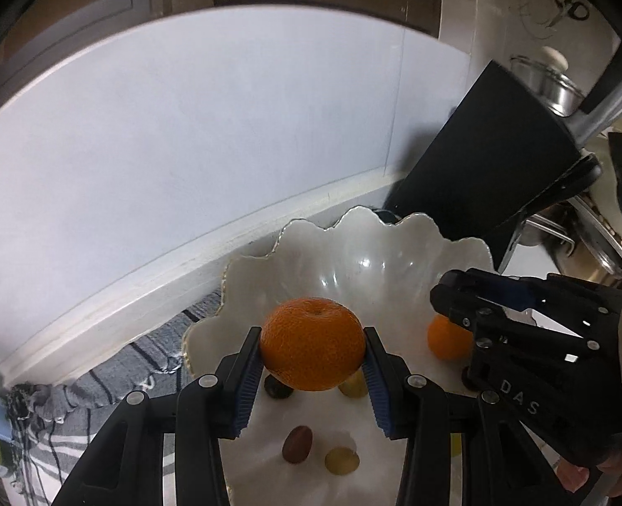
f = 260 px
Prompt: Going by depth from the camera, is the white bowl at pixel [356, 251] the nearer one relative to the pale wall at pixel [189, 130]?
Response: no

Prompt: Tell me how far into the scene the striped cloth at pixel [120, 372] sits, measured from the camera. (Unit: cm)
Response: roughly 17.3 centimetres

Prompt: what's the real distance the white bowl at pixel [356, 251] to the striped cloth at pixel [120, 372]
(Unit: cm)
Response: roughly 25.7 centimetres

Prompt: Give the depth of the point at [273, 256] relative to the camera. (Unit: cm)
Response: roughly 20.2 centimetres

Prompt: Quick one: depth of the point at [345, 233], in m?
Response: roughly 0.227 metres

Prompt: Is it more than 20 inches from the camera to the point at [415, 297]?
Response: no

